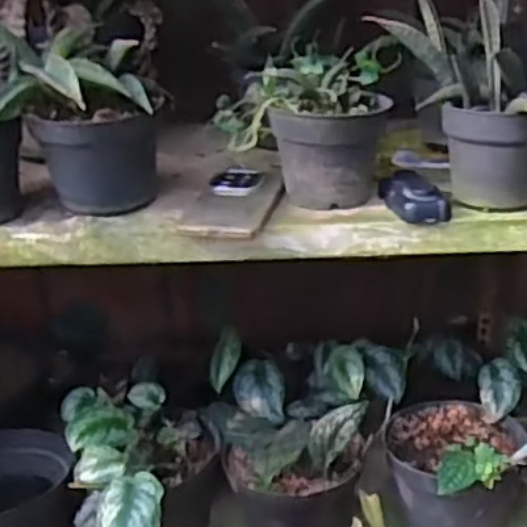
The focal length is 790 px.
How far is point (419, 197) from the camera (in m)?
0.781
